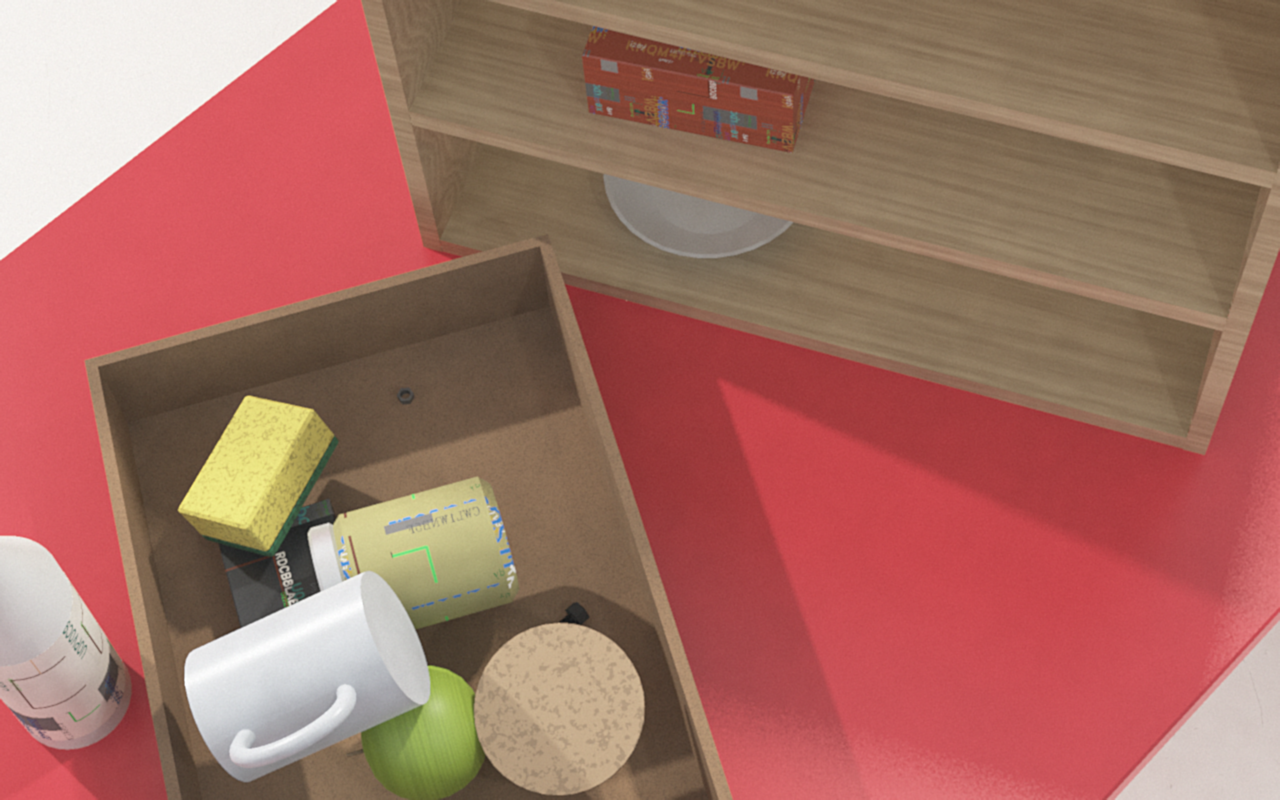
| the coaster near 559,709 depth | 4.1 ft |
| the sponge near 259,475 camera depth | 4.3 ft |
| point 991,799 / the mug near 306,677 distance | 1.3 ft |
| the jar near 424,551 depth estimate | 4.1 ft |
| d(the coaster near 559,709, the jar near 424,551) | 0.4 ft |
